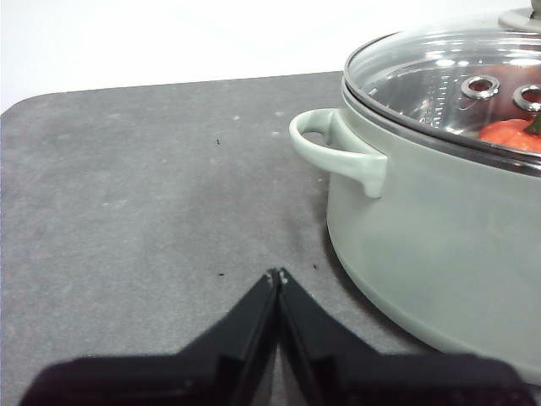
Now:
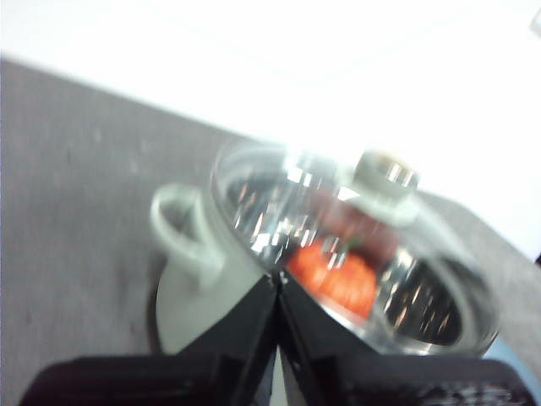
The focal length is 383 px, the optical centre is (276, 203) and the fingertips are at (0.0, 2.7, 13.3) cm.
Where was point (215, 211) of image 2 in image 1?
[360, 108]
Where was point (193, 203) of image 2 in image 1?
[332, 117]
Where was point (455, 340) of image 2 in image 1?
out of view
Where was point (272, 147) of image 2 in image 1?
[399, 33]
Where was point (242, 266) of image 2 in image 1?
[413, 154]
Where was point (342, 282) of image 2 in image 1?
out of view
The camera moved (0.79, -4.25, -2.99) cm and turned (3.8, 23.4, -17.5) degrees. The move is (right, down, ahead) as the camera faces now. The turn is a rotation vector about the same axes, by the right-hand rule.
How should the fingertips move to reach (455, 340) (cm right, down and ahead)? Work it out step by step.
Same point in image 1: out of view, so can't triangulate
Depth ~ 27.6 cm
Right of the camera ~ 12.7 cm
Down from the camera ~ 9.8 cm
From the fingertips = (right, down, depth) - fingertips = (12.7, 9.8, 27.6) - (0.0, 2.7, 13.3) = (12.7, 7.1, 14.3) cm
Would closing now pinch that exact spot? no
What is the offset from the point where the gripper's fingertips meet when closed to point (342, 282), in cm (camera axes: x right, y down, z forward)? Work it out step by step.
Same point in image 1: out of view, so can't triangulate
Depth ~ 31.5 cm
Right of the camera = (x - centre x) * depth / focal length = (342 - 276) * 31.5 / 383 = 5.4 cm
Down from the camera = (y - centre y) * depth / focal length = (282 - 203) * 31.5 / 383 = 6.5 cm
From the fingertips = (right, down, depth) - fingertips = (5.4, 6.5, 31.5) - (0.0, 2.7, 13.3) = (5.4, 3.8, 18.2) cm
Would closing now pinch that exact spot? no
